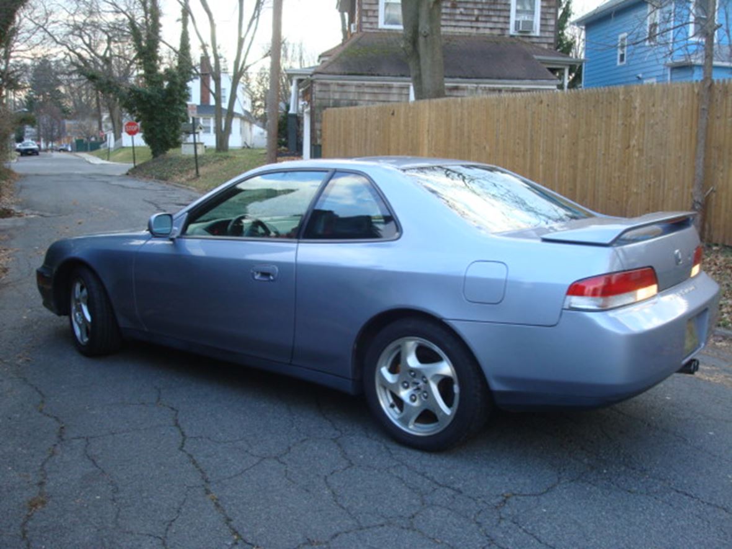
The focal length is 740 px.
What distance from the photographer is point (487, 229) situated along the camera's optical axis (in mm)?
3900

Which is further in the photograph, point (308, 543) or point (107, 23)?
point (107, 23)

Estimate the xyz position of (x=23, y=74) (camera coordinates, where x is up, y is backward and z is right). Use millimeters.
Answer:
(5804, -21516, -9928)

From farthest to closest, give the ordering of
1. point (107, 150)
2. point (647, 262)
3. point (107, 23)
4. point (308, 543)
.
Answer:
point (107, 150)
point (107, 23)
point (647, 262)
point (308, 543)

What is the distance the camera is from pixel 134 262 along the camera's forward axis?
533 centimetres

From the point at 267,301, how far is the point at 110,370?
1686mm

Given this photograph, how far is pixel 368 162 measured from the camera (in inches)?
175

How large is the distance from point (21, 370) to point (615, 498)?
165 inches

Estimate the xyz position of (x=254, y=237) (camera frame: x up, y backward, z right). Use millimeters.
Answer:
(232, -4715, -707)

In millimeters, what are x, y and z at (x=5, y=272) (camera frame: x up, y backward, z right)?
(32, -9594, -4651)

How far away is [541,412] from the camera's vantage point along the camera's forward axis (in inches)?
151

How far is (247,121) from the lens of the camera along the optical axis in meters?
69.8

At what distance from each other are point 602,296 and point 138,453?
2.51 meters

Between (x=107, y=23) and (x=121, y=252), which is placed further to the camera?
(x=107, y=23)

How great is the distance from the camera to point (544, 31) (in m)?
24.9

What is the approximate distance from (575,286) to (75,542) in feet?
7.99

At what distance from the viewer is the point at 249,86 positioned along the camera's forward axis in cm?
7231

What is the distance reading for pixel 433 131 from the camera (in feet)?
47.5

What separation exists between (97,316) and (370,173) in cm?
254

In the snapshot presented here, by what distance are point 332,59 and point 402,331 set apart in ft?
65.3

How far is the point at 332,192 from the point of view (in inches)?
175

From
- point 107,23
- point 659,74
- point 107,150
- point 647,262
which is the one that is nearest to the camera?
point 647,262
